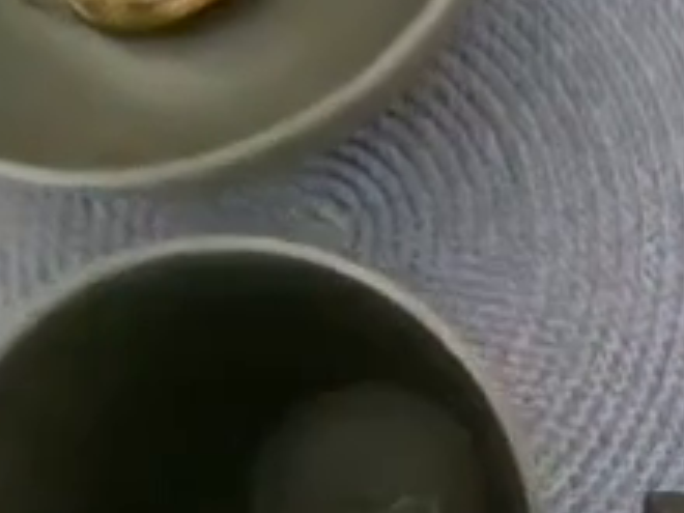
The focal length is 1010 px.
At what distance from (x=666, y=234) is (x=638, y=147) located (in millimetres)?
23

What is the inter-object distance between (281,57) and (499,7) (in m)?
0.056

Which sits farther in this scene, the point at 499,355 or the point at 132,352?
the point at 499,355

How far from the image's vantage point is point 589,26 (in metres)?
0.254

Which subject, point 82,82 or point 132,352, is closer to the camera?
point 132,352

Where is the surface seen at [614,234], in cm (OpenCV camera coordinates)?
(6.7, -0.5, 24.4)

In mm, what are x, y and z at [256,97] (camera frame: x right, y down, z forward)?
(-20, -38, 253)

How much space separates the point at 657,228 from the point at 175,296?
144mm

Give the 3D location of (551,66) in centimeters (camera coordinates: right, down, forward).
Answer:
(5.3, -4.7, 25.4)

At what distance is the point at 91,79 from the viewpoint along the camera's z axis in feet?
0.847

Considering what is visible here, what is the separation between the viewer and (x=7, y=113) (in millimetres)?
231

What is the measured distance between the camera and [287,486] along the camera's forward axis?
0.222 m

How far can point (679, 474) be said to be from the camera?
0.230 meters

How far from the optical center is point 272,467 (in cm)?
22.2

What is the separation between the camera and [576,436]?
9.30 inches

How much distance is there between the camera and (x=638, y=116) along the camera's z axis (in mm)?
248

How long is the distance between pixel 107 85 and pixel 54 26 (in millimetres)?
20

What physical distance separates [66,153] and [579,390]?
12.8cm

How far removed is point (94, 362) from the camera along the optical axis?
142 mm
